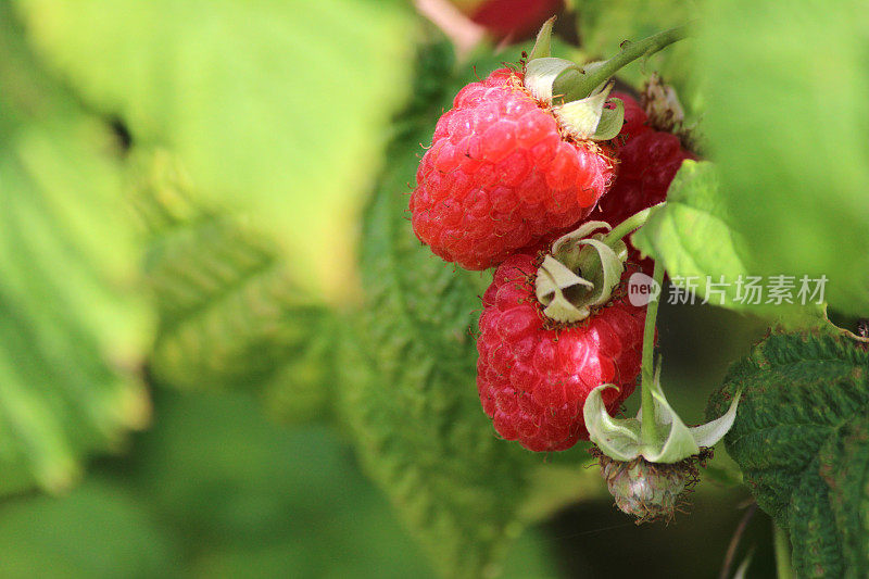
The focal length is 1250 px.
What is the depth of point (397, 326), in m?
0.178
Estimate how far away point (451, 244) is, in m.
0.128
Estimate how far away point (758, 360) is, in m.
0.135
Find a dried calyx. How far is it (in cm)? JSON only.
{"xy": [651, 452], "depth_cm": 12.1}
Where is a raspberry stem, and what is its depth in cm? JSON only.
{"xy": [649, 360], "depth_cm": 12.0}
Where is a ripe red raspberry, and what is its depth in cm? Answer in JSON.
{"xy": [502, 175], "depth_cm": 12.6}
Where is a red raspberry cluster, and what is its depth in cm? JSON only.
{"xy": [521, 209], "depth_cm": 12.6}
